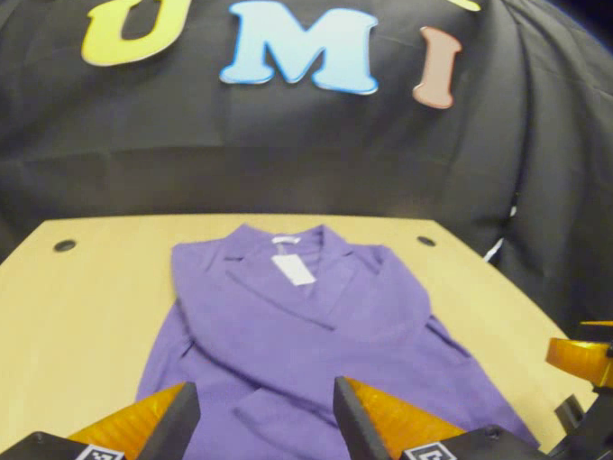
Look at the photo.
Given the spot at pixel (x=285, y=374) and the spot at pixel (x=315, y=446), the farther one from the lens is the spot at pixel (x=285, y=374).
Checking the spot at pixel (x=367, y=418) against the spot at pixel (x=105, y=392), the one with less depth is the spot at pixel (x=367, y=418).
Looking at the spot at pixel (x=397, y=445) and the spot at pixel (x=366, y=280), what sits nearer the lens is the spot at pixel (x=397, y=445).
The spot at pixel (x=285, y=262) is at a depth of 543 millimetres.
A straight line from the spot at pixel (x=285, y=374) to the spot at pixel (x=285, y=262) would be 295 millimetres long.
From the spot at pixel (x=315, y=446) to the spot at pixel (x=367, y=418) it is 186 millimetres.
